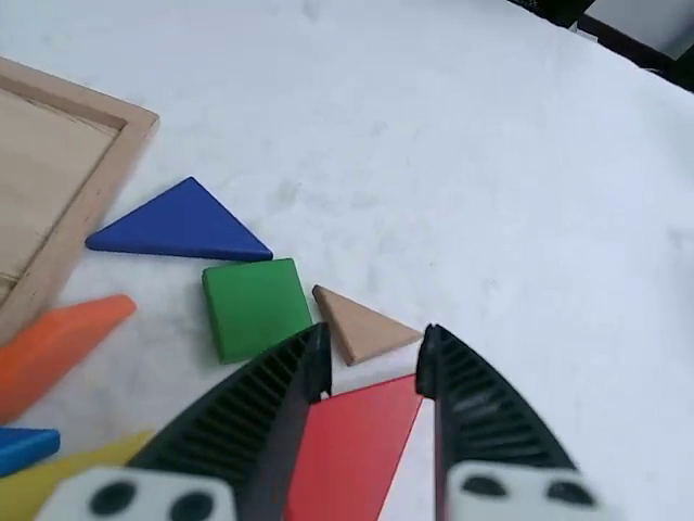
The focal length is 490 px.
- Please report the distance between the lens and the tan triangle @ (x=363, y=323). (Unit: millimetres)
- 184 mm
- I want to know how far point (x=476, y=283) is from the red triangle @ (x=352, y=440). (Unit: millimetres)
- 86 mm
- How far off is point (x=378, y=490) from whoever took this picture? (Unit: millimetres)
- 164 mm
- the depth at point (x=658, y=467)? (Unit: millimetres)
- 202 mm
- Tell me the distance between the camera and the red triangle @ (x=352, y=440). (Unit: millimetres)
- 169 mm
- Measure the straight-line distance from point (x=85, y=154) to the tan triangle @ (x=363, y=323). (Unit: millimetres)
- 124 mm
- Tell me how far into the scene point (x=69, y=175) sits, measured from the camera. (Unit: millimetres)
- 180 mm
